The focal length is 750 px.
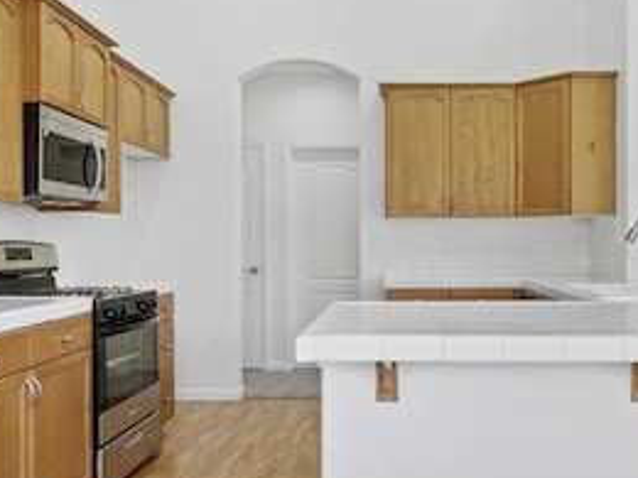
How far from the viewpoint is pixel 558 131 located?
15.4 feet

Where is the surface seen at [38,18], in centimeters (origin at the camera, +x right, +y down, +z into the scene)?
(-117, -93, 335)

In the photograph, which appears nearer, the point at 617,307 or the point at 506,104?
the point at 617,307

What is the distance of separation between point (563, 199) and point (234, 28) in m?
2.65

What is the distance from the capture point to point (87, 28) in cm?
385

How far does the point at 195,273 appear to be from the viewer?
18.1 feet

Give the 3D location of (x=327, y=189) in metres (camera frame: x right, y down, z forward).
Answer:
(0.11, -0.45, 7.03)

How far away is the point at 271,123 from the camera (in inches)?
277

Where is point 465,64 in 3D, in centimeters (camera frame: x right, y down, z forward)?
(107, -125, 537)

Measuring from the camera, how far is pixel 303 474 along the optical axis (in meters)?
3.73

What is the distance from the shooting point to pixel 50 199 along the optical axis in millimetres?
3617

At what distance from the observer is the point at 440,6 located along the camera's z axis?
17.7 ft

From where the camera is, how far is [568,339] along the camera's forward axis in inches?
69.6

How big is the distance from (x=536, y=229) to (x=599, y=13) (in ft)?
5.03

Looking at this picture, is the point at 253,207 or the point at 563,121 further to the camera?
the point at 253,207

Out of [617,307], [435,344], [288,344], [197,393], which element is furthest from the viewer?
[288,344]

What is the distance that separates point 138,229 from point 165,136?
0.70 metres

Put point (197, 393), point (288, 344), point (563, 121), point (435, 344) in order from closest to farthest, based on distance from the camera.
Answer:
point (435, 344), point (563, 121), point (197, 393), point (288, 344)

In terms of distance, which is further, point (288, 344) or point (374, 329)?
point (288, 344)

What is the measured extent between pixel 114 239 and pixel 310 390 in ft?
6.08

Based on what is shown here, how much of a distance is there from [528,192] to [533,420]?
3.14 metres

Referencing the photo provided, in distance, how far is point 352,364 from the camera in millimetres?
2032

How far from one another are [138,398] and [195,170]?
215 cm
